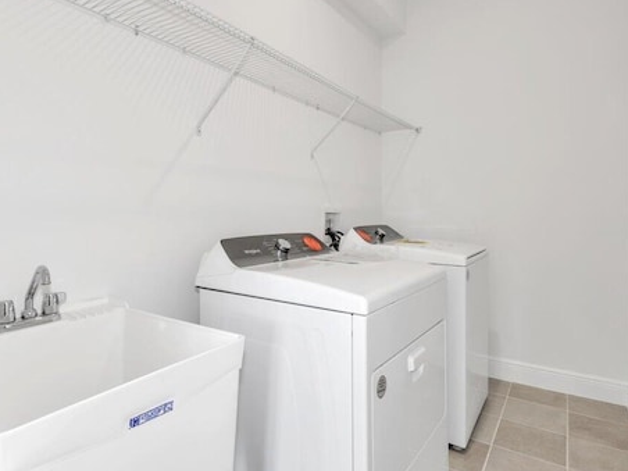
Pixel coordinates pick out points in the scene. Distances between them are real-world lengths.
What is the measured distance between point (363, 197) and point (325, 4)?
131 centimetres

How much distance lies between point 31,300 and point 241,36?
100 cm

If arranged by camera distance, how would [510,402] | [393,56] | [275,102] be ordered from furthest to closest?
[393,56]
[510,402]
[275,102]

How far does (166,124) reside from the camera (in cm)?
143

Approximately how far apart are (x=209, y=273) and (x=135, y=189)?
0.39m

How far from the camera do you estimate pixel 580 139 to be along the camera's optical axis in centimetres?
253

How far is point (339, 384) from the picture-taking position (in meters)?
1.14

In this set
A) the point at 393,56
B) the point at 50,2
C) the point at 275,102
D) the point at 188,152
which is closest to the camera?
the point at 50,2

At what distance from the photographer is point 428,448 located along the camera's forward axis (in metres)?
1.54

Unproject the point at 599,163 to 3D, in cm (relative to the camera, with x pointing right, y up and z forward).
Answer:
(177, 46, 249)

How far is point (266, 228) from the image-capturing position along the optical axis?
1943 millimetres

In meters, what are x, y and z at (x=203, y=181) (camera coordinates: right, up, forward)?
(-0.46, 0.23, 1.60)

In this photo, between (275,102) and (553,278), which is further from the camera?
(553,278)

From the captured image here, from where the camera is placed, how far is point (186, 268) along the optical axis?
1543mm

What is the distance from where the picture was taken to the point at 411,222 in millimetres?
3102

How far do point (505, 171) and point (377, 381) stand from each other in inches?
84.5

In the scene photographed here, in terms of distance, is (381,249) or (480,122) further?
(480,122)

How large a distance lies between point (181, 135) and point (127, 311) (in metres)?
0.70

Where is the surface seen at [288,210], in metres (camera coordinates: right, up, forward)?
(-0.14, 0.14, 2.10)

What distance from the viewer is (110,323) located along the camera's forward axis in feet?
3.83

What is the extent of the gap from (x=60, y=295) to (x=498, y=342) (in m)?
2.75

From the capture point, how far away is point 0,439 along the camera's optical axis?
1.77 ft
